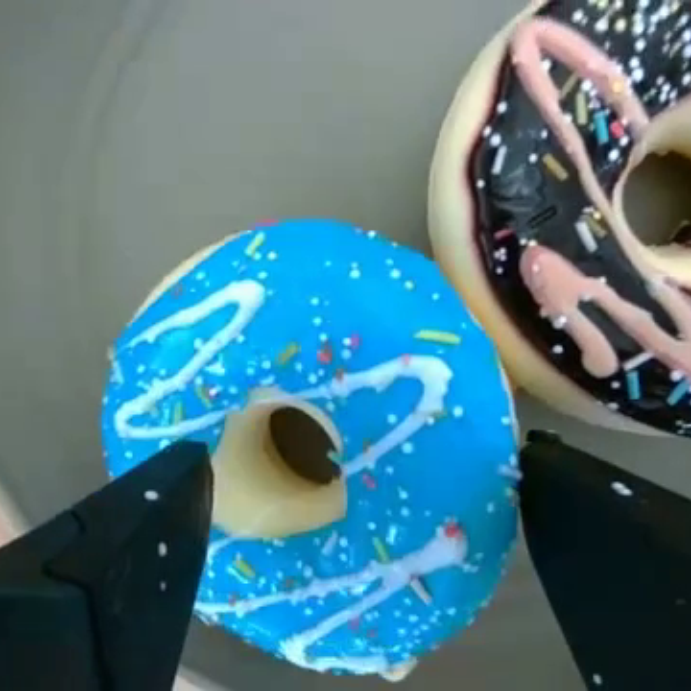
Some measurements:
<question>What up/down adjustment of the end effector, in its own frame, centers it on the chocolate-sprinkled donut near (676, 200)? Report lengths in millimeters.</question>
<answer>up: 41</answer>
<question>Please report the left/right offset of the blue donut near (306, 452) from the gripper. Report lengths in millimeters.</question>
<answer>left: 10</answer>
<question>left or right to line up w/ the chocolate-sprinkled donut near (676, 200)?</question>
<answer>right</answer>
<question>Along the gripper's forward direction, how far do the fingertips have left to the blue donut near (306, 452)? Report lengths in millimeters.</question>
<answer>9</answer>
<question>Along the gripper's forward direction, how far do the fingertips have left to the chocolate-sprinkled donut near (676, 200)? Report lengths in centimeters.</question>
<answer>2.0</answer>
